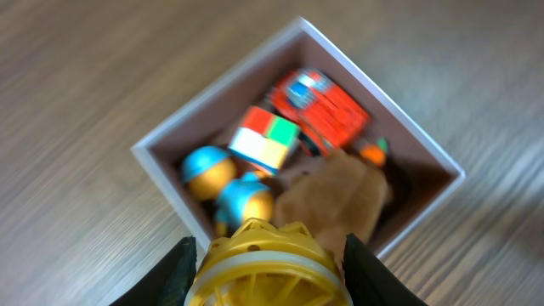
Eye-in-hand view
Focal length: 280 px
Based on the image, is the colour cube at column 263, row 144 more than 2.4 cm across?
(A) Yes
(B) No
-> (A)
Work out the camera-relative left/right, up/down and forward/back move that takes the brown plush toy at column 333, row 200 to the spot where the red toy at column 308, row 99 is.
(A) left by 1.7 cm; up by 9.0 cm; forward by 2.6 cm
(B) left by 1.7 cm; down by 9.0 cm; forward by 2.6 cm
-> (A)
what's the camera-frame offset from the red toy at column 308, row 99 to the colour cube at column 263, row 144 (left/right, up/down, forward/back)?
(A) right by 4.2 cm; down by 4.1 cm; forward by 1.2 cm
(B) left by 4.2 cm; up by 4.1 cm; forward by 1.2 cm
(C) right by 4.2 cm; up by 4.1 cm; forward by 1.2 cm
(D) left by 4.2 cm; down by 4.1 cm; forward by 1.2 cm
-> (D)
